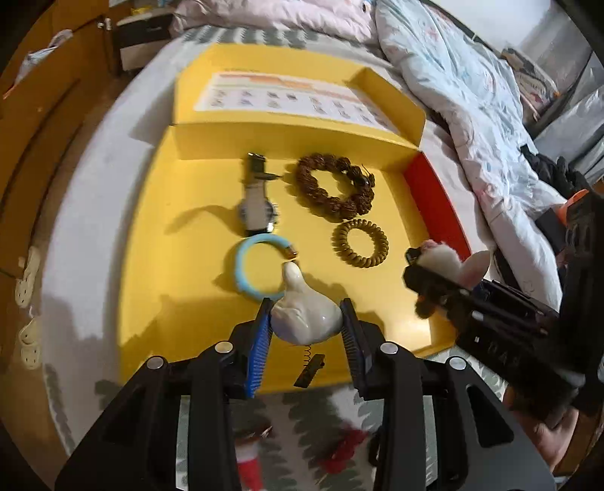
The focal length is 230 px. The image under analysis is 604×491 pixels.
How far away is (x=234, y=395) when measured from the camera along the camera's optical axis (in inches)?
2.42

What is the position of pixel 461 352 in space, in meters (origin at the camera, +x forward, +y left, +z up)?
(0.220, -0.198, -0.132)

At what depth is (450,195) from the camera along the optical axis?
339 millimetres

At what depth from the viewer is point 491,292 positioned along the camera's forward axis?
0.435 feet

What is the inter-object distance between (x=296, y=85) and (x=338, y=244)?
0.276m

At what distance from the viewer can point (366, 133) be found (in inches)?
10.33

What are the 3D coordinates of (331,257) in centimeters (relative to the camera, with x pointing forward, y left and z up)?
(22.8, -2.8, -1.0)

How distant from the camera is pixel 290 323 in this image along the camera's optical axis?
0.320 feet

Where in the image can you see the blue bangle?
[256,264]

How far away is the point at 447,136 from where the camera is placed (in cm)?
41.1

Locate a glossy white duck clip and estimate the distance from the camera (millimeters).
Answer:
(302, 313), 100 millimeters

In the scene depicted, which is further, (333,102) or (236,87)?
(333,102)

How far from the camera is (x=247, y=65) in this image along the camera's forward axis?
334mm

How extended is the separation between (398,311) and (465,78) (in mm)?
1239

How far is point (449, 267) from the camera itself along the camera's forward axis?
0.136 m

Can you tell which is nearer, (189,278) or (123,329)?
(123,329)

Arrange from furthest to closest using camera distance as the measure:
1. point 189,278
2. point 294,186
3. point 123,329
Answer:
point 294,186 > point 189,278 > point 123,329

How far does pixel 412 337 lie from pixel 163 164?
12.13 inches

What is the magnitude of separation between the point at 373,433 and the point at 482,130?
1.933 feet
